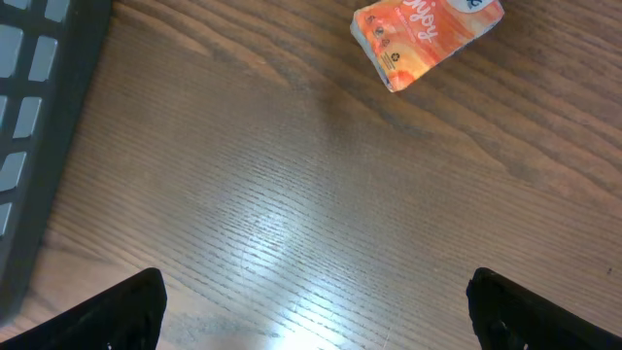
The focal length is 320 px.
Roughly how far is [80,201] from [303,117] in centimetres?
19.2

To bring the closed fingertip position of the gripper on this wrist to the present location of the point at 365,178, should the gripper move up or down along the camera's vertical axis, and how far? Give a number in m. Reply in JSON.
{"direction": "up", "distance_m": 0.031}

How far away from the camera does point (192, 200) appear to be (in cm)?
24.1

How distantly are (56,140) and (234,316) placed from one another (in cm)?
18.4

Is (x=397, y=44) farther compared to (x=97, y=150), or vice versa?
(x=97, y=150)

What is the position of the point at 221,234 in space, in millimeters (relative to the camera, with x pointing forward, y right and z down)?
(242, -71, 46)

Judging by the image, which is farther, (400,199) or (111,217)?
(111,217)

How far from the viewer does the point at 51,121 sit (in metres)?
0.207

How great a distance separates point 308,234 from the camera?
23.5cm

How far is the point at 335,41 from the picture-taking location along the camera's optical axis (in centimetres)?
21.4

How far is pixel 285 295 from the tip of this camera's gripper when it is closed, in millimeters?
161

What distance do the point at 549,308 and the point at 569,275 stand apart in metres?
0.204

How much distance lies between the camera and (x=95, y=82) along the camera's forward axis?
235mm

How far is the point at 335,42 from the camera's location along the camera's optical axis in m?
0.214

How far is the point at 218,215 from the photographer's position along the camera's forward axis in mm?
240

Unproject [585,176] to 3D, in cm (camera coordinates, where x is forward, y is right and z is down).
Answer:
(21.0, 18.3, 0.1)

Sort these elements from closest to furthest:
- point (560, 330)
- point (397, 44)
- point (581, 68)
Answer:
point (560, 330), point (397, 44), point (581, 68)

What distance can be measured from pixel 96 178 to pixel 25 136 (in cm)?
6.1

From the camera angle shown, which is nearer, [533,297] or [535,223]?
[533,297]

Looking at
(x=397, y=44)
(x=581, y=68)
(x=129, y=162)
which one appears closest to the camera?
(x=397, y=44)

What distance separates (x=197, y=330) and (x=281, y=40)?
23.4 cm

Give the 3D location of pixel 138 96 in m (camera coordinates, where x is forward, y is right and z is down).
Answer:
(0.233, -0.130, -0.058)

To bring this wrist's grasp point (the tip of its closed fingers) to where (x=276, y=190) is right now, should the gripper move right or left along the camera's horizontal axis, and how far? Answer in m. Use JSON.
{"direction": "left", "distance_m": 0.026}

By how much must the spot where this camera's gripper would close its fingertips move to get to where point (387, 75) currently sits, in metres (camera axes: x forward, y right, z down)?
(0.094, 0.045, -0.094)

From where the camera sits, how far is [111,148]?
24.1 cm

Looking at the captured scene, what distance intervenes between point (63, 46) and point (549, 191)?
0.327m

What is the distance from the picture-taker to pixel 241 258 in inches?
9.58
